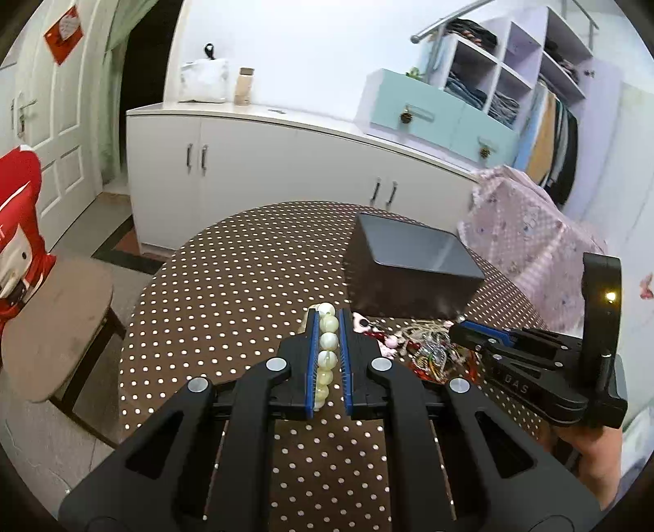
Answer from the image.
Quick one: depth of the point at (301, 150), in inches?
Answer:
33.3 inches
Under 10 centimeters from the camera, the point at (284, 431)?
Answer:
no
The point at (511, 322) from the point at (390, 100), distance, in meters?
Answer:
0.878 meters
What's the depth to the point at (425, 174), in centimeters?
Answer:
90.0 centimeters
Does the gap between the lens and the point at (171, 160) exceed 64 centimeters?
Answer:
yes
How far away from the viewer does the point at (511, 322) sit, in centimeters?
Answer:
29.5 centimeters
